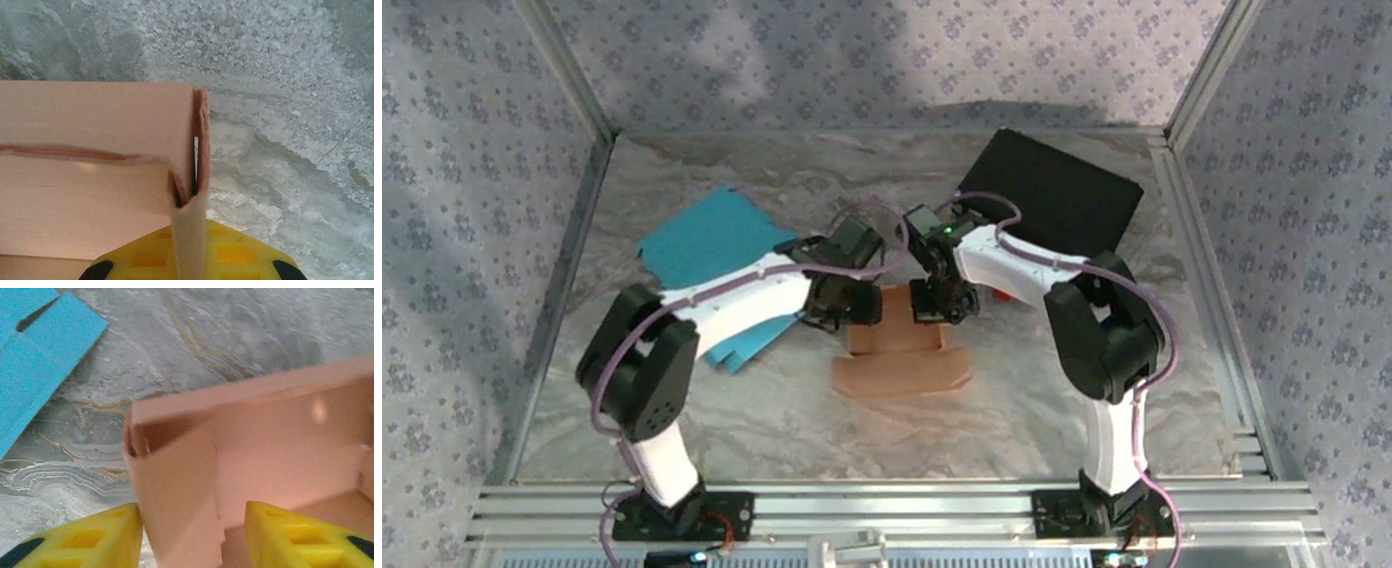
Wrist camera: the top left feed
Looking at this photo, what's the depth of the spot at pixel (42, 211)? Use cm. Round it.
11 centimeters
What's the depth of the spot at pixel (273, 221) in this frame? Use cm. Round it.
11 centimeters
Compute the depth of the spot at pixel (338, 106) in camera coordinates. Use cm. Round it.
9 centimeters
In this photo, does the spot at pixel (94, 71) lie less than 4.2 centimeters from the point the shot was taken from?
no
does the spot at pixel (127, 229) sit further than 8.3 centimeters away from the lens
yes
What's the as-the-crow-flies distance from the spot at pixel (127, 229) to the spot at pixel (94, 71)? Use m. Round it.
0.07 meters
